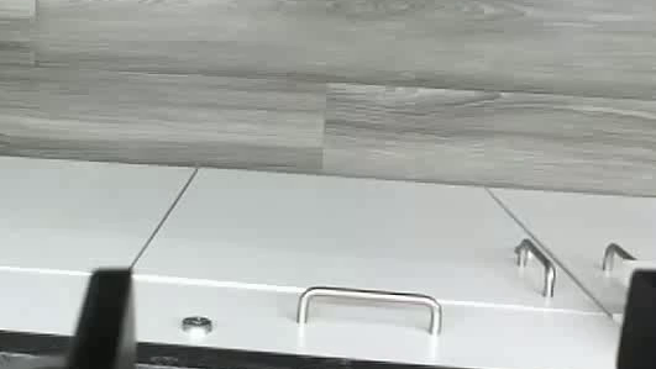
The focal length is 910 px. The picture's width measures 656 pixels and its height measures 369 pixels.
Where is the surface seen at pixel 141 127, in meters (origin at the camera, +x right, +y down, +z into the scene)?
(-0.286, -0.087, 1.363)

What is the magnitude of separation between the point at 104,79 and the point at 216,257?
0.602 m

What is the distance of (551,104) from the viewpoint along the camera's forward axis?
4.585 ft

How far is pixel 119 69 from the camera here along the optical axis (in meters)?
1.346

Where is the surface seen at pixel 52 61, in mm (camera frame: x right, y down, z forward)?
(-418, -188, 1338)

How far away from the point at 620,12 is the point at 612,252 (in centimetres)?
58.5

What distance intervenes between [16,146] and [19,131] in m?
0.024

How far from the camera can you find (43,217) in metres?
0.923

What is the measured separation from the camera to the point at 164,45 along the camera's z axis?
1.343 meters

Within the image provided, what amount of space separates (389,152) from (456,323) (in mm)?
667

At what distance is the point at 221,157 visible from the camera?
1380 millimetres

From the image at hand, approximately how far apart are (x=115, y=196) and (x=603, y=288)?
52.8 centimetres

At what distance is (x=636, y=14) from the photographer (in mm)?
1380

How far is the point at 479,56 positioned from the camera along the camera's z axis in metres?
1.375

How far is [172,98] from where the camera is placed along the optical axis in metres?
1.358

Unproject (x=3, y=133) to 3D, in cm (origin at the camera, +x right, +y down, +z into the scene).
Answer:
(-50.3, -7.9, 135.3)

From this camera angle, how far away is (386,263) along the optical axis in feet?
2.852

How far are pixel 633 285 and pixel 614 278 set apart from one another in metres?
0.746
